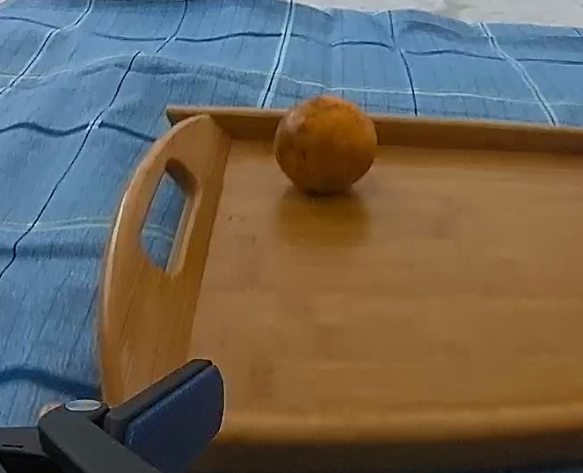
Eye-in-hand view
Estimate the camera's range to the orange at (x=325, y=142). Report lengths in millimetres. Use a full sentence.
The orange at (x=325, y=142) appears at a camera distance of 326 millimetres.
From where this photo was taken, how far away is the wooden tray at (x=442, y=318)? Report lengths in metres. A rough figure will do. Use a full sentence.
The distance between the lens and the wooden tray at (x=442, y=318) is 0.27 metres.
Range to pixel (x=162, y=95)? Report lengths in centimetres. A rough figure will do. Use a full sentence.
The range from the camera to pixel (x=162, y=95) is 45 centimetres.
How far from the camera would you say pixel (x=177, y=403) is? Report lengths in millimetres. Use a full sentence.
From the viewpoint of this photo, pixel (x=177, y=403) is 122 millimetres away.
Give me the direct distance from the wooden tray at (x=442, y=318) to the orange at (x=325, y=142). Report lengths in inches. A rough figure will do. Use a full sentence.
The wooden tray at (x=442, y=318) and the orange at (x=325, y=142) sit about 4 inches from each other.
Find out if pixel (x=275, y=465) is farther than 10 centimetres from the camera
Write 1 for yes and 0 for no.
1
